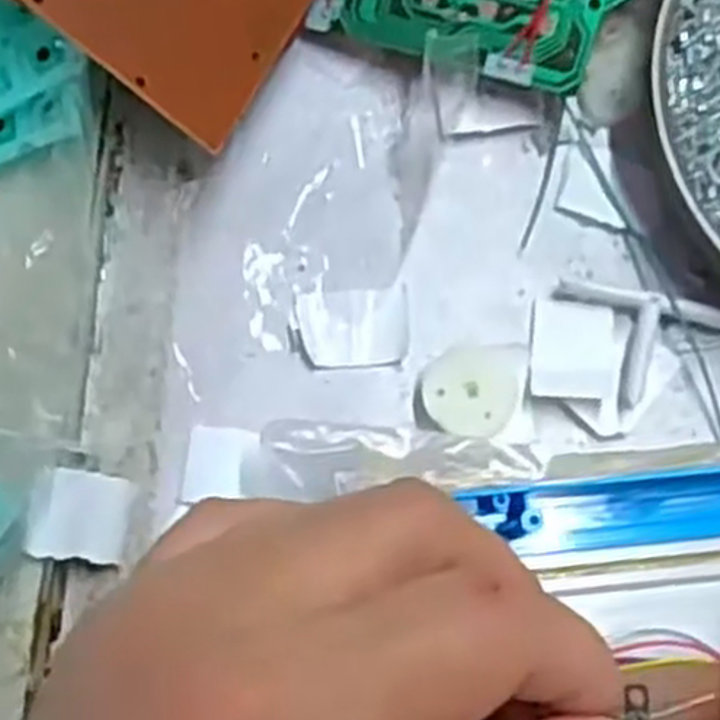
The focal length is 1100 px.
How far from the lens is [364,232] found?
289 mm

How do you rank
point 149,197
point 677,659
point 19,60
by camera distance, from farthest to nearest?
point 149,197 → point 19,60 → point 677,659

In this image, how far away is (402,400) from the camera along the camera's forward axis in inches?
11.12

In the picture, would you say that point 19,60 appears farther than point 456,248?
No

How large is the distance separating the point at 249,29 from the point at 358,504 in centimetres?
14.0

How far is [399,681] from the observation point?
151mm

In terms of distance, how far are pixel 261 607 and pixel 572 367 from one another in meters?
0.14

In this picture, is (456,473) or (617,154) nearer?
(456,473)

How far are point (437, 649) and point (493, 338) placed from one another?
14.0cm

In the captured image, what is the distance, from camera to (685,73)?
298mm

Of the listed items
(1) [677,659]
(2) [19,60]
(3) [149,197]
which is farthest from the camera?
(3) [149,197]

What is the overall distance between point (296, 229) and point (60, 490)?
0.292 ft

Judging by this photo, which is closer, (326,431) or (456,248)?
(326,431)

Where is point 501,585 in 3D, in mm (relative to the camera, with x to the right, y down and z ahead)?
(21, 34, 166)

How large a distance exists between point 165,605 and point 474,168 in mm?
169

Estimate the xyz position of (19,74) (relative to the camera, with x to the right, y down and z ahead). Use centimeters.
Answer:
(-8.1, -6.8, 26.2)

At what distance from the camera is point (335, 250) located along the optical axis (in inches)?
11.24

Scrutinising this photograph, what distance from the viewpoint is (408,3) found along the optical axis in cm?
29.1

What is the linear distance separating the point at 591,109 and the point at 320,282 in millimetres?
89

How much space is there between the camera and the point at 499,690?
160mm

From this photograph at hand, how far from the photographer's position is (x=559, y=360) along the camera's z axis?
0.929 feet

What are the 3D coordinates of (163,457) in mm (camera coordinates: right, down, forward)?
(-50, 25, 276)

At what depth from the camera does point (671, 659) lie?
0.23m
